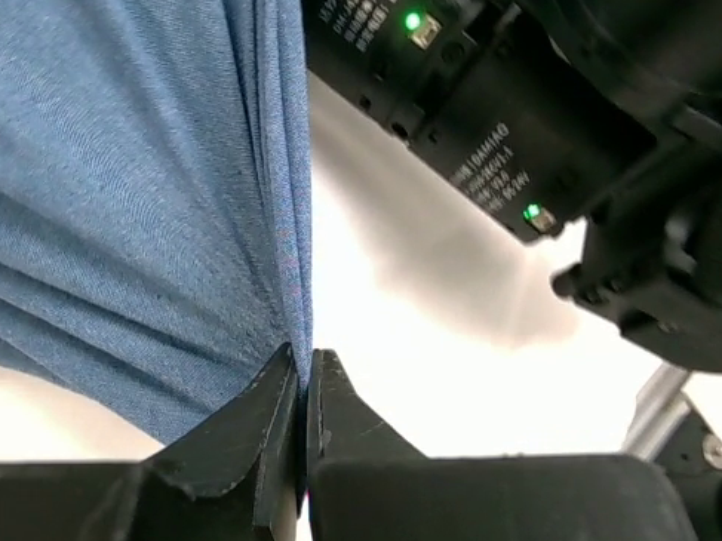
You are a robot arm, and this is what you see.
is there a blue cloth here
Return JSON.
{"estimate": true}
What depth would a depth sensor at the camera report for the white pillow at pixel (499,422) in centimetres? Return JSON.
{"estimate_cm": null}
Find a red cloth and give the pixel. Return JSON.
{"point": null}
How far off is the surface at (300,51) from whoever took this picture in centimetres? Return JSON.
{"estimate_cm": 15.0}
